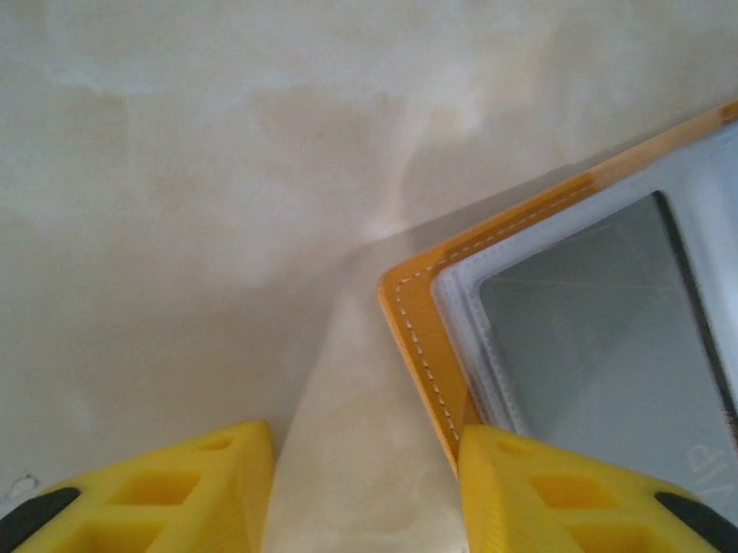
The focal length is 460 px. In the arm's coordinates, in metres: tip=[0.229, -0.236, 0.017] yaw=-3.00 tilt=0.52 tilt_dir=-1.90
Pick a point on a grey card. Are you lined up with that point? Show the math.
Grey card: at (600, 334)
Spot straight below the gripper: (359, 437)
Offset right in the picture ≈ 0.054 m
Offset up in the picture ≈ 0.022 m
Picture right, in the arm's axes = (cos(yaw), sin(yaw)) = (cos(-3.00), sin(-3.00)) = (-0.990, -0.141)
Picture up, in the arm's axes = (-sin(yaw), cos(yaw)) = (0.141, -0.990)
Move = offset right × picture right + offset up × picture up = 0.054 × (-0.990, -0.141) + 0.022 × (0.141, -0.990) = (-0.050, -0.029) m
Target = tip + move = (0.229, -0.236) + (-0.050, -0.029) = (0.179, -0.265) m
Length of the move = √((-0.050)² + (-0.029)²) = 0.058 m
Lined up (within 0.02 m)? 0.058 ≥ 0.02, so no
